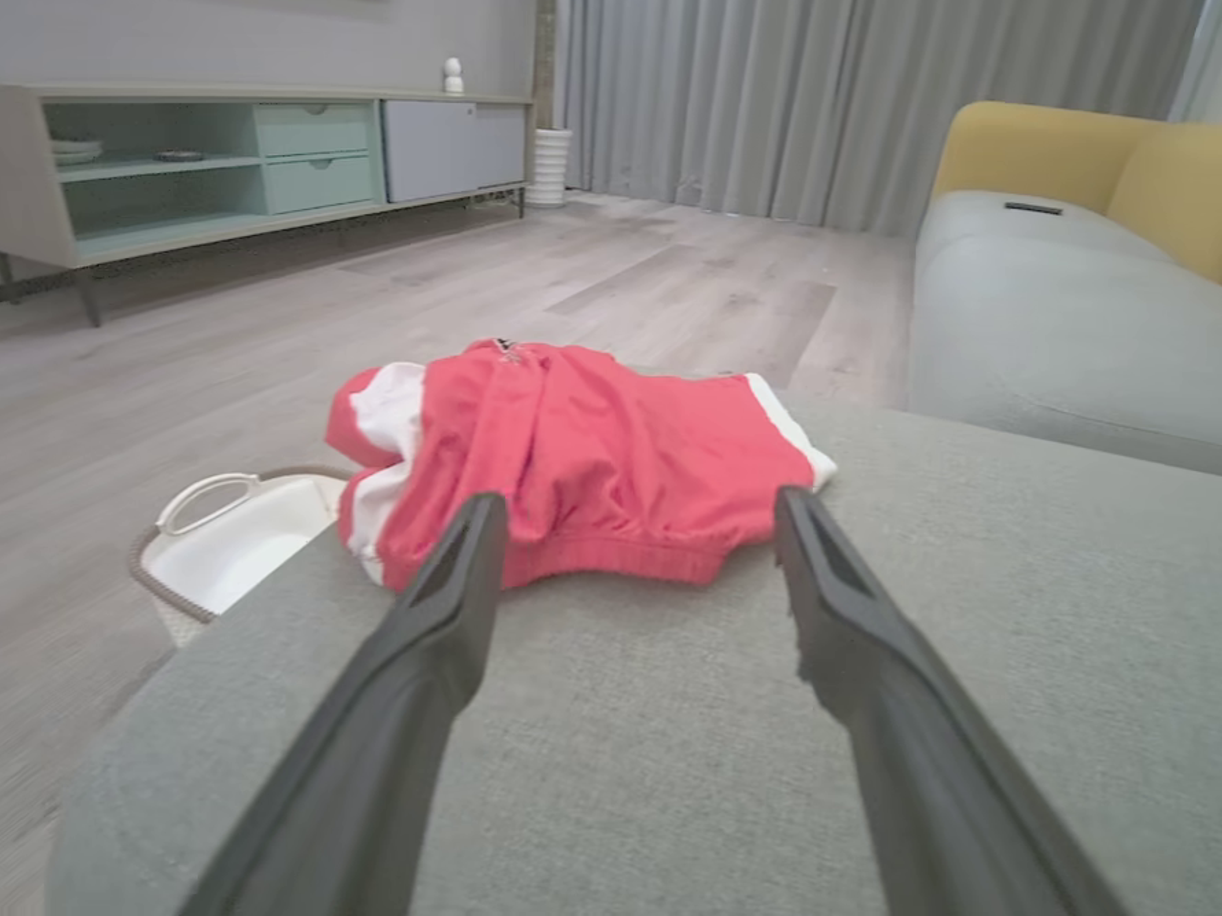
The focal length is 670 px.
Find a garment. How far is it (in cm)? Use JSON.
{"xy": [584, 456], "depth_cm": 31.5}
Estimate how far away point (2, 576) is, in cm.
80.0
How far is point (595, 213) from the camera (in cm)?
344.6
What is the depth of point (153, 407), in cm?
121.8
